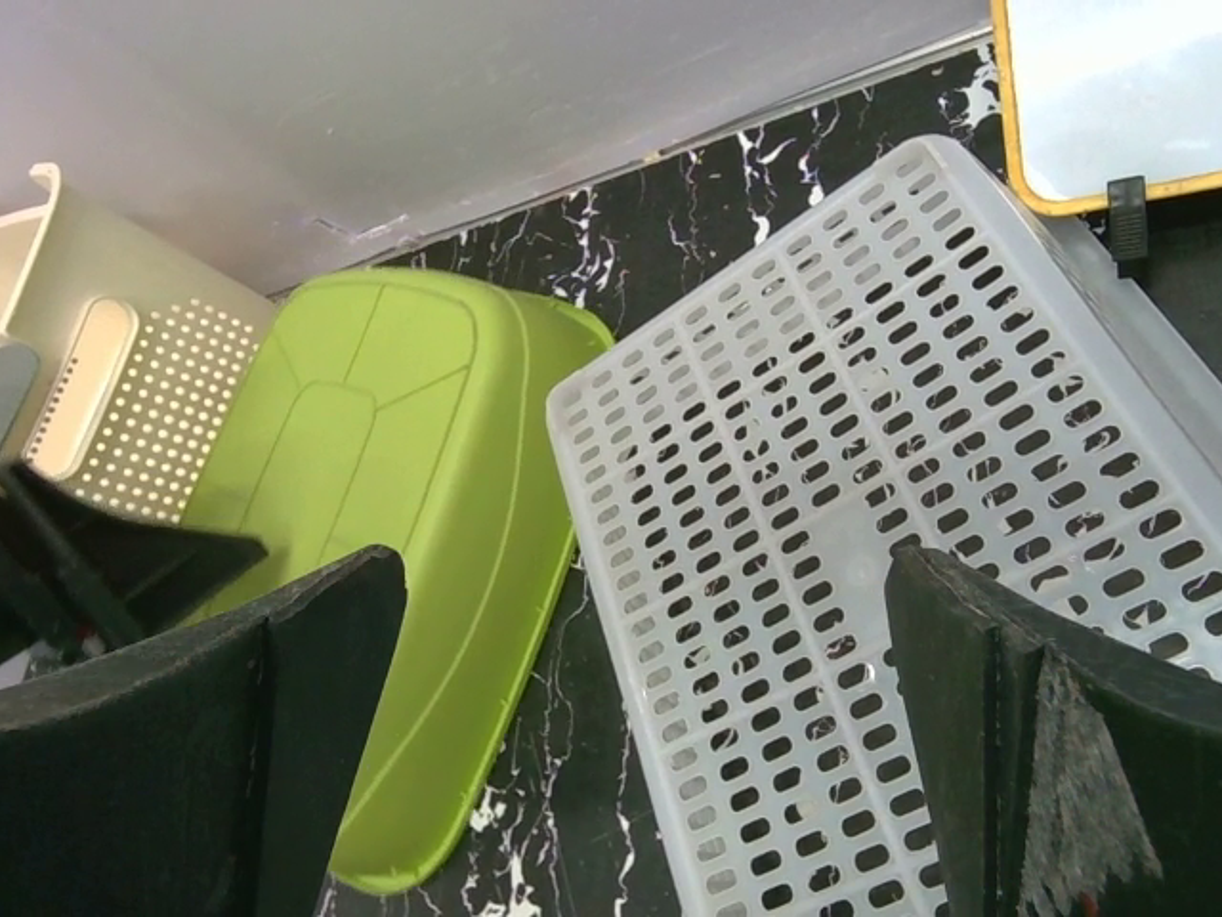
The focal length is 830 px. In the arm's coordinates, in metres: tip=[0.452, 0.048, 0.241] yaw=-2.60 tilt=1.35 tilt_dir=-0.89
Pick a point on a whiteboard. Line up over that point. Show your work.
Whiteboard: pixel (1196, 94)
Where the gripper would land: (873, 671)
Offset right in the picture ~ 0.133 m
Offset up in the picture ~ 0.204 m
Picture right, in the arm's axes = (cos(yaw), sin(yaw)) = (cos(-2.60), sin(-2.60)) = (-0.857, -0.516)
Picture up, in the arm's axes = (-sin(yaw), cos(yaw)) = (0.516, -0.857)
Move = offset right * picture right + offset up * picture up = 0.133 * (-0.857, -0.516) + 0.204 * (0.516, -0.857) = (-0.009, -0.243) m
Goal = tip + move = (0.452, 0.048) + (-0.009, -0.243) = (0.443, -0.195) m
Length of the move = sqrt((-0.009)**2 + (-0.243)**2) = 0.243 m
Lined up before moving (within 0.02 m)? 0.243 >= 0.02, so no
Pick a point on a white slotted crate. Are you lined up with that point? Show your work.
White slotted crate: pixel (915, 381)
Where the gripper would land: (873, 671)
Offset right in the picture ~ 0.026 m
Offset up in the picture ~ 0.089 m
Picture right, in the arm's axes = (cos(yaw), sin(yaw)) = (cos(-2.60), sin(-2.60)) = (-0.857, -0.516)
Picture up, in the arm's axes = (-sin(yaw), cos(yaw)) = (0.516, -0.857)
Move = offset right * picture right + offset up * picture up = 0.026 * (-0.857, -0.516) + 0.089 * (0.516, -0.857) = (0.024, -0.090) m
Goal = tip + move = (0.452, 0.048) + (0.024, -0.090) = (0.476, -0.042) m
Length of the move = sqrt(0.024**2 + (-0.090)**2) = 0.093 m
Lined up (within 0.02 m)? 0.093 >= 0.02, so no
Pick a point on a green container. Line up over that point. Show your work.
Green container: pixel (380, 444)
Where the gripper would land: (873, 671)
Offset right in the picture ~ -0.260 m
Offset up in the picture ~ 0.150 m
Picture right, in the arm's axes = (cos(yaw), sin(yaw)) = (cos(-2.60), sin(-2.60)) = (-0.857, -0.516)
Picture up, in the arm's axes = (-sin(yaw), cos(yaw)) = (0.516, -0.857)
Move = offset right * picture right + offset up * picture up = -0.260 * (-0.857, -0.516) + 0.150 * (0.516, -0.857) = (0.300, 0.006) m
Goal = tip + move = (0.452, 0.048) + (0.300, 0.006) = (0.752, 0.054) m
Length of the move = sqrt(0.300**2 + 0.006**2) = 0.300 m
Lined up before moving (within 0.02 m)? 0.300 >= 0.02, so no
